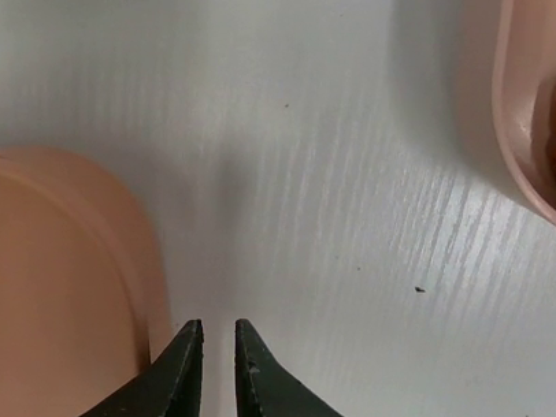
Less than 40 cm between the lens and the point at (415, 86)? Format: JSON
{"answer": true}
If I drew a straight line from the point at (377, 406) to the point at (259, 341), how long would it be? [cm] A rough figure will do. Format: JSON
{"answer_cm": 7}
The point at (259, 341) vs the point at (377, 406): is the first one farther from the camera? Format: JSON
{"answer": false}
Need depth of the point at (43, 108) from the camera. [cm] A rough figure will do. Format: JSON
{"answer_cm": 16}
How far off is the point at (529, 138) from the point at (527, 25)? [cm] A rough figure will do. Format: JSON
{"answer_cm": 3}
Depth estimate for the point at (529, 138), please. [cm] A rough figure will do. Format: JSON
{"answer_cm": 16}
